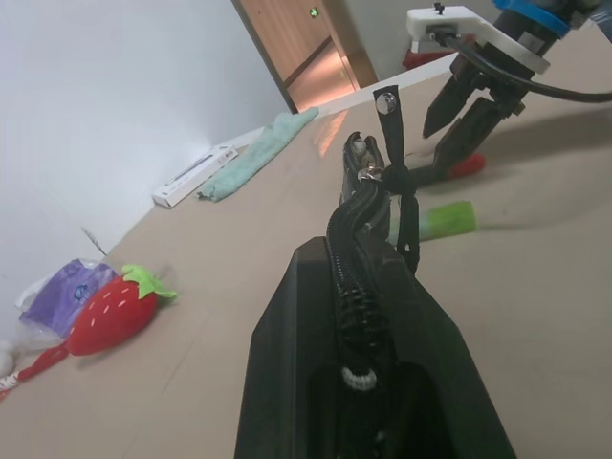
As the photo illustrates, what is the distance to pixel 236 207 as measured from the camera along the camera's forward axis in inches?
21.73

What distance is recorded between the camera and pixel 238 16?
105.6cm

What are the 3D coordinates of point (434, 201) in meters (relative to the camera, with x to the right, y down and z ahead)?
(0.112, -0.025, 0.326)

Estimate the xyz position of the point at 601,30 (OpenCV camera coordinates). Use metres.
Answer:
(0.340, -0.230, 0.427)

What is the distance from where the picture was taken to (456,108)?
0.325 meters

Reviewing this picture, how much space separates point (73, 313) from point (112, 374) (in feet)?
0.512

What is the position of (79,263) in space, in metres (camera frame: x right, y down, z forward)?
(-0.320, 0.047, 0.531)

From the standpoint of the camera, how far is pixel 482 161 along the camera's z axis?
0.334 m

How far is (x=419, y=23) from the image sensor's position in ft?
0.870

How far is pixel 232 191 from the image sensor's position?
1.983ft

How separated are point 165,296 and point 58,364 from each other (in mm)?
151

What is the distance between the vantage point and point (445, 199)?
323 millimetres

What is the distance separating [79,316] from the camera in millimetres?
392

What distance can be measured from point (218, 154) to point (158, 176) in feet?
0.465

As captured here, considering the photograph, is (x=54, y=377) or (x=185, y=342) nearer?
(x=185, y=342)

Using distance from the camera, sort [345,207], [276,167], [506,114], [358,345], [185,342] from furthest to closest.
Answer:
[276,167]
[185,342]
[506,114]
[345,207]
[358,345]

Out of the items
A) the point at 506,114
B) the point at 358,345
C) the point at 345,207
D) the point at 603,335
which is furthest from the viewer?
the point at 506,114

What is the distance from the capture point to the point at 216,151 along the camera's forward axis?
780 mm

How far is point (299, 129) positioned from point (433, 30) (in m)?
0.435

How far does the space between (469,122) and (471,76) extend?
3.6cm

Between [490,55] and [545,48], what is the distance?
38 mm

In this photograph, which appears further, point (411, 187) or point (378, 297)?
point (411, 187)

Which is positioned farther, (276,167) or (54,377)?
(276,167)
